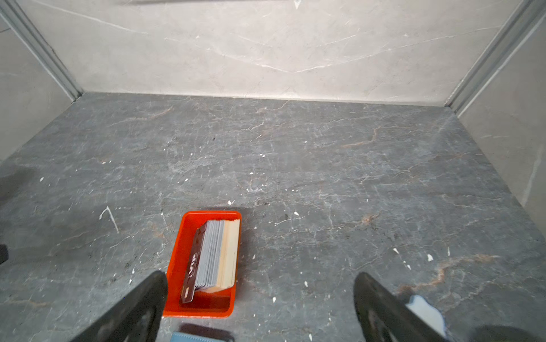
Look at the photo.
Should the hand be moved left or right to match up with the orange tray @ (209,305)? Tell me briefly. -> Left, no doubt.
Distance the end effector must still advance to draw level with the orange tray? Tell me briefly. -> 10.0 cm forward.
